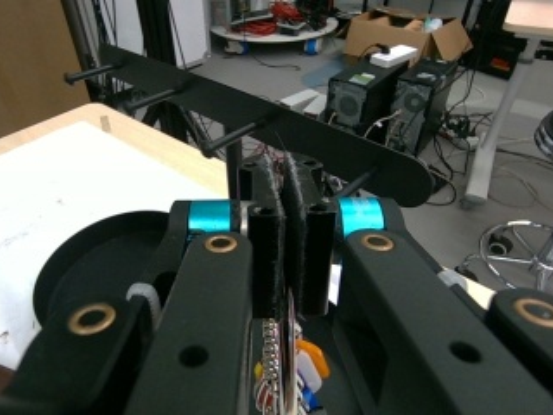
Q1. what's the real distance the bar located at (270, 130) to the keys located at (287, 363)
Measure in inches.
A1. 5.3 inches

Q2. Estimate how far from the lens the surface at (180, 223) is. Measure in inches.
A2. 3.5 inches

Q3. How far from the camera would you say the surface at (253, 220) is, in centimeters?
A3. 8.6 centimeters

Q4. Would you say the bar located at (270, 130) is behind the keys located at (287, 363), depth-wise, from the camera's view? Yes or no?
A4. yes

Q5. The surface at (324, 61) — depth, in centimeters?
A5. 261.9 centimeters

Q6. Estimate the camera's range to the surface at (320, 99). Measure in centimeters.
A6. 180.2 centimeters

